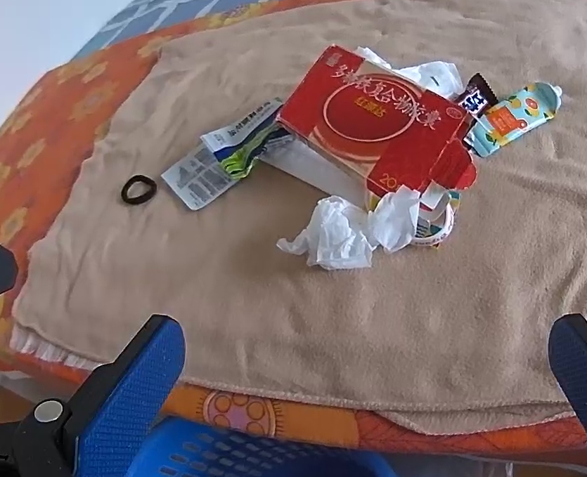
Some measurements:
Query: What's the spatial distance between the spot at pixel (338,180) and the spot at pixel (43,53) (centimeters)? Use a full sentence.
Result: Taking depth into account, the spot at pixel (338,180) and the spot at pixel (43,53) are 98.3 centimeters apart.
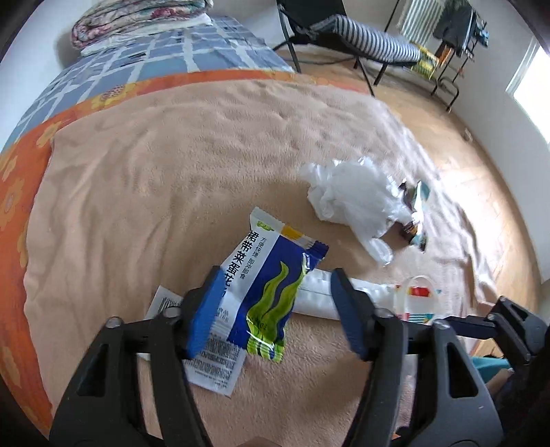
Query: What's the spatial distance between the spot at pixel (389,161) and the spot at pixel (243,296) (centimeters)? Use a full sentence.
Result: Taking depth into account, the spot at pixel (389,161) and the spot at pixel (243,296) are 27.2 centimeters apart.
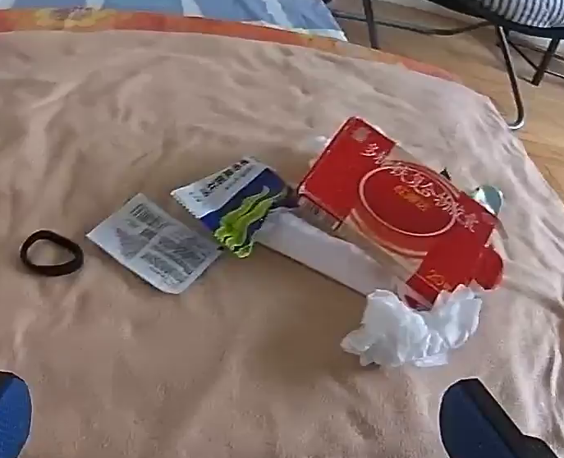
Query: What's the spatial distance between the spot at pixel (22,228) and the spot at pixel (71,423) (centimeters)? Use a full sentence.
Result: Taking depth into account, the spot at pixel (22,228) and the spot at pixel (71,423) are 14.8 centimeters apart.
